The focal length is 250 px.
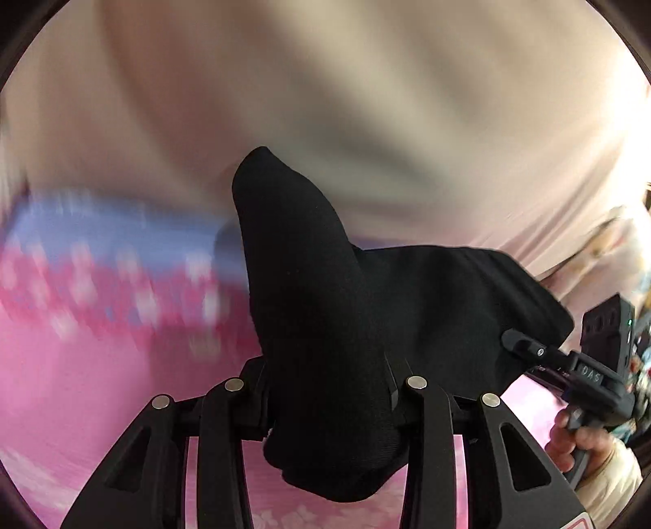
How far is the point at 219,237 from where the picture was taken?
34.1 centimetres

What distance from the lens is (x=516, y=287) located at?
20.7 cm

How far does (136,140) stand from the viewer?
181mm

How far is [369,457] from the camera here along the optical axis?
2.64 inches

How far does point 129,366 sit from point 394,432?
25.0 cm

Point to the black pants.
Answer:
[326,309]

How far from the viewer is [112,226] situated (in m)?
0.271

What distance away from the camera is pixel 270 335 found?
0.337 feet

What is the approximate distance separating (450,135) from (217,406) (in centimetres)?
25.7

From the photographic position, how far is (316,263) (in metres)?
0.116

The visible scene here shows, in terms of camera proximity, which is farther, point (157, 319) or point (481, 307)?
point (157, 319)

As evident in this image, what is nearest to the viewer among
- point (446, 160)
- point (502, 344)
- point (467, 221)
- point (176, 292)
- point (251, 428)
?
point (251, 428)

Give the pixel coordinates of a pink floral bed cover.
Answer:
(81, 387)

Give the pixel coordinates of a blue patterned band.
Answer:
(102, 228)

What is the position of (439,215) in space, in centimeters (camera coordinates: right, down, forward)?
(14.0, -7.1, 28.2)

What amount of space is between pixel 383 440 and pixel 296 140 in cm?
20.8

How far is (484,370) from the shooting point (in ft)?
0.500

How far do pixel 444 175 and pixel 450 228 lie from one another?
4.26 inches

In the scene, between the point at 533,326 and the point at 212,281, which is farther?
the point at 212,281

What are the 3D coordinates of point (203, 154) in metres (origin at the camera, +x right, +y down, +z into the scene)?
(-0.122, -0.119, 0.208)
